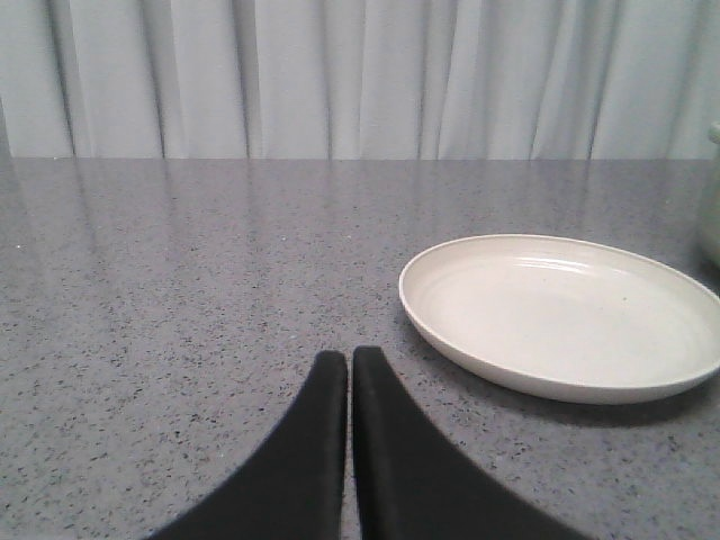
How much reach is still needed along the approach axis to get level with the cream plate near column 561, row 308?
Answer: I'd say 0.229 m.
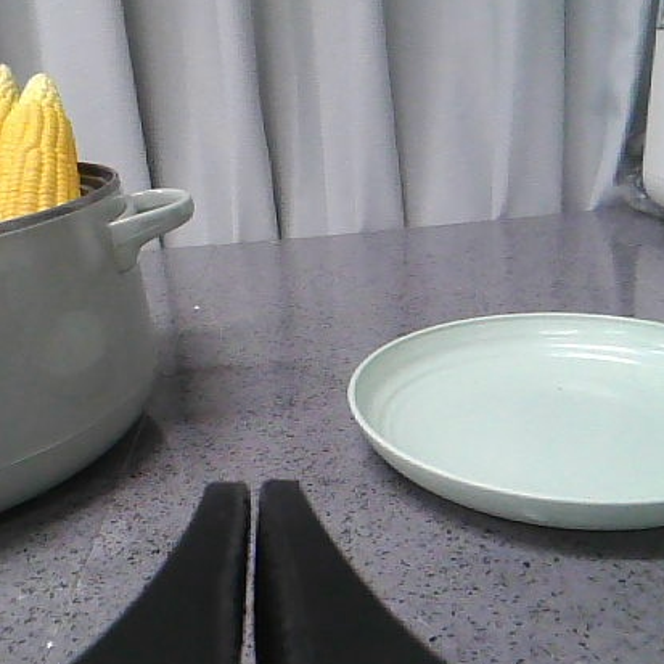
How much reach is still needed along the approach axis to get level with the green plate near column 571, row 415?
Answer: I'd say 0.249 m.
